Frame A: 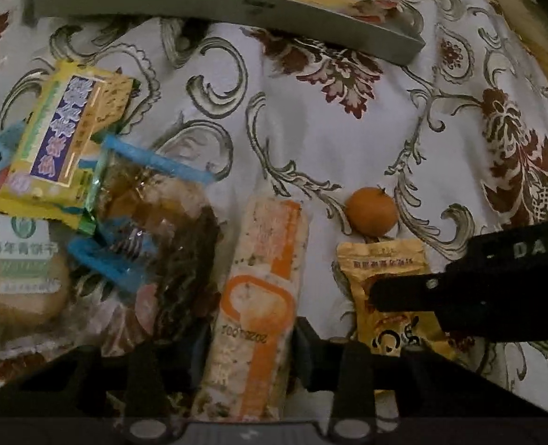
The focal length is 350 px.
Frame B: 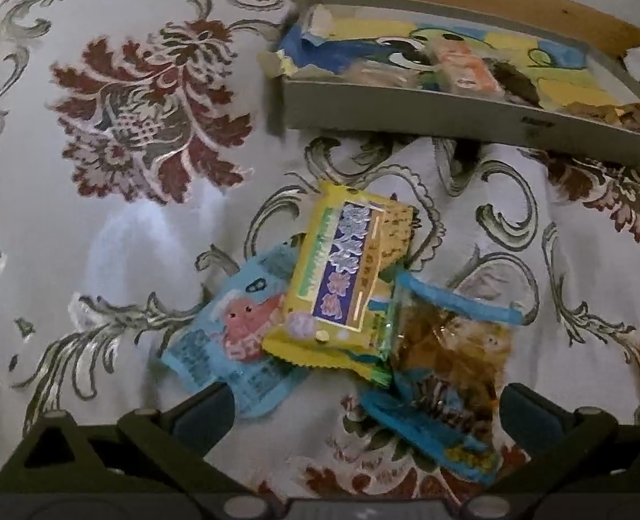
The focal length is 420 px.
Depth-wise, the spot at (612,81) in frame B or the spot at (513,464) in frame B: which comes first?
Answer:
the spot at (513,464) in frame B
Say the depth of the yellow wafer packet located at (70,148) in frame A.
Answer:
0.158 m
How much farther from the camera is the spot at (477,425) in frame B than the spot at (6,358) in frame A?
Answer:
0.056 m
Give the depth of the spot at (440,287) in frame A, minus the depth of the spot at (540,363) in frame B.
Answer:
-0.067 m
